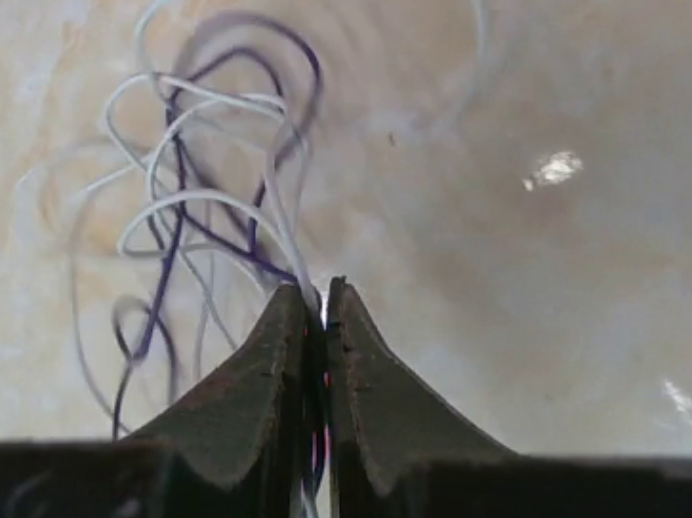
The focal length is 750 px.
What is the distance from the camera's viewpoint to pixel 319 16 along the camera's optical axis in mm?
189

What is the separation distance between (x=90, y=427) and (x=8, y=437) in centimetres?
4.6

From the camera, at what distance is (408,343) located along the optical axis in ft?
0.648

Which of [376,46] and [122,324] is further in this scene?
[122,324]

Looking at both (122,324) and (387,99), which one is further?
(122,324)

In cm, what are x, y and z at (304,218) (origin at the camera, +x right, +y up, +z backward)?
(-1.1, 1.1, -20.4)

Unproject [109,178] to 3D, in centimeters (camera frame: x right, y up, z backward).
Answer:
(-7.5, 2.6, -23.4)

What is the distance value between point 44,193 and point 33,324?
4.9cm

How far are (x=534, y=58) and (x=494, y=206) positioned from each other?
0.036m

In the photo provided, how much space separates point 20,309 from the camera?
267mm

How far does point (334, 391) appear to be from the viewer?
9.7cm

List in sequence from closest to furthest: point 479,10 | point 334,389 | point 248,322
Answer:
point 334,389 < point 479,10 < point 248,322

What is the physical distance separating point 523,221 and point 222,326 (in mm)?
97

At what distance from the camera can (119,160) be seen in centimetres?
23.0

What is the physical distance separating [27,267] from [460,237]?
15.9 centimetres

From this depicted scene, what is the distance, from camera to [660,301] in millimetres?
166

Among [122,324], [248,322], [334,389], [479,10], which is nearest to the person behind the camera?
[334,389]

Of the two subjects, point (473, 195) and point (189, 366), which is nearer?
point (473, 195)

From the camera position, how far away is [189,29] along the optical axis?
0.681ft

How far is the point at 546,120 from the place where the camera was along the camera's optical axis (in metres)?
0.169

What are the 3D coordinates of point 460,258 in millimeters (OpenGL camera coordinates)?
(28, 0, -186)

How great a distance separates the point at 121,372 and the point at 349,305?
0.463 feet

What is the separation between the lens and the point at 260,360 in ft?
0.345
